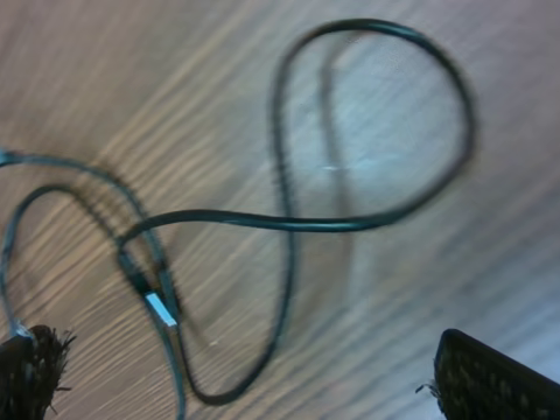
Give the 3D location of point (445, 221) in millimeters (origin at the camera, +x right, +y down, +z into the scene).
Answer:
(75, 5, 178)

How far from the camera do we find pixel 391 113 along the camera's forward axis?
180 mm

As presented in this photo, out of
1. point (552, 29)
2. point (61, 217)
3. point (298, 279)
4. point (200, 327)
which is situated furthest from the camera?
point (61, 217)

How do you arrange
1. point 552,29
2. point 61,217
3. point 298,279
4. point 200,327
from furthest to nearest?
point 61,217, point 200,327, point 298,279, point 552,29

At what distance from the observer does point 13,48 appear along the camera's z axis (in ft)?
0.828

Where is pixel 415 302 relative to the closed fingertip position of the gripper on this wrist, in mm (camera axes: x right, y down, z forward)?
(72, 10, 92)

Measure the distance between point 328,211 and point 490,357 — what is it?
120 mm

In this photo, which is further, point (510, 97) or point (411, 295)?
point (411, 295)

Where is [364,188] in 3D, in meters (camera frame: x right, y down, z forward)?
(0.041, -0.010, 0.188)

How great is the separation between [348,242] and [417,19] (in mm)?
107

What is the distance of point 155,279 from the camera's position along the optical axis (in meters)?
0.235

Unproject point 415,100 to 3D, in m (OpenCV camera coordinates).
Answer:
(0.061, -0.050, 0.176)

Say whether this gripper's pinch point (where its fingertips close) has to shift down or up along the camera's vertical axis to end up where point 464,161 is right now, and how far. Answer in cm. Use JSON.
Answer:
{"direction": "up", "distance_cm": 5.6}

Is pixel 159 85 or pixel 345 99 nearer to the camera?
pixel 345 99

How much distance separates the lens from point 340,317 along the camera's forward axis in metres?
0.200

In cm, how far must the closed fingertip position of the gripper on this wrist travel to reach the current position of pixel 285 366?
13.0

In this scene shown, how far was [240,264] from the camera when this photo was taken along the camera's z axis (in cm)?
21.4

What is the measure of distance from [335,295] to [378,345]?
0.106 ft

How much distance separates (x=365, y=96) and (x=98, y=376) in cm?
25.5

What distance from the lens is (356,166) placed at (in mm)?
188

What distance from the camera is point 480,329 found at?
179mm

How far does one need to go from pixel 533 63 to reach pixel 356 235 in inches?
4.03

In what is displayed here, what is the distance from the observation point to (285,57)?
19.3 cm

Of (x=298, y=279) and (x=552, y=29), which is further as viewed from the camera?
(x=298, y=279)

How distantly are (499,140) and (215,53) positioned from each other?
0.477ft

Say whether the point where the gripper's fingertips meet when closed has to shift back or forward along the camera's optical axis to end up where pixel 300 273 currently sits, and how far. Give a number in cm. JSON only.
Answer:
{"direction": "forward", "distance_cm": 10.9}

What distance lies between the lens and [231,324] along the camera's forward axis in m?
0.221
